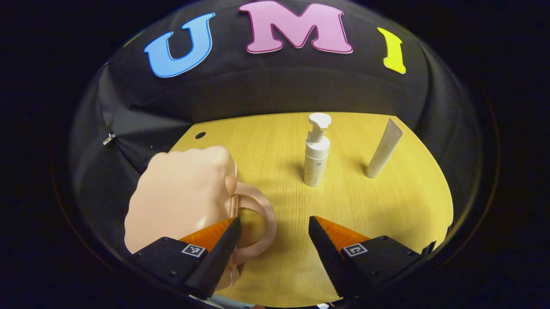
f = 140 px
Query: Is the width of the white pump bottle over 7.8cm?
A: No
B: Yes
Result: A
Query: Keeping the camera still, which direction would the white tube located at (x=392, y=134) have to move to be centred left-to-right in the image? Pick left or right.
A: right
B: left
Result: B
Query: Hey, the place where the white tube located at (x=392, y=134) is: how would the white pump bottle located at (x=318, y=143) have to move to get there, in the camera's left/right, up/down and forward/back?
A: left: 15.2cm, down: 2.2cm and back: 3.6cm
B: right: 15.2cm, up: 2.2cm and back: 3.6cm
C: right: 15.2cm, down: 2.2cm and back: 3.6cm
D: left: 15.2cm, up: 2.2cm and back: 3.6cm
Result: B
